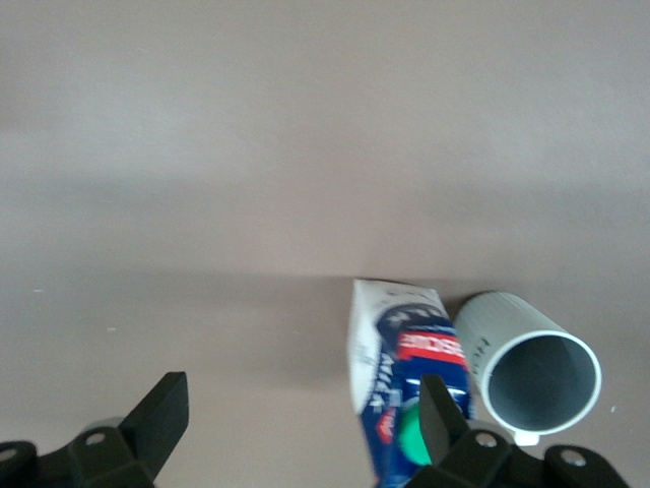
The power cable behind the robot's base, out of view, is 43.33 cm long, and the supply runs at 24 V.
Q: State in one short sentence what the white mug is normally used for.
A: It is normally used for drinking beverages such as coffee or tea.
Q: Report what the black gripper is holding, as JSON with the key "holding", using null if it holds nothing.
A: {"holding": null}
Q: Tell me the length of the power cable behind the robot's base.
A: 43.33 cm
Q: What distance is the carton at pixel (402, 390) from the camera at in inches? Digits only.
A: 7.6
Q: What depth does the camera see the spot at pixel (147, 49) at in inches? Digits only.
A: 13.2
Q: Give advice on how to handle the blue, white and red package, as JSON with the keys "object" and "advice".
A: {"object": "blue, white and red package", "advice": "Grip it gently by its sides so it isn't crushed."}
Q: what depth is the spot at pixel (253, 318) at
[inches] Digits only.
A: 15.0
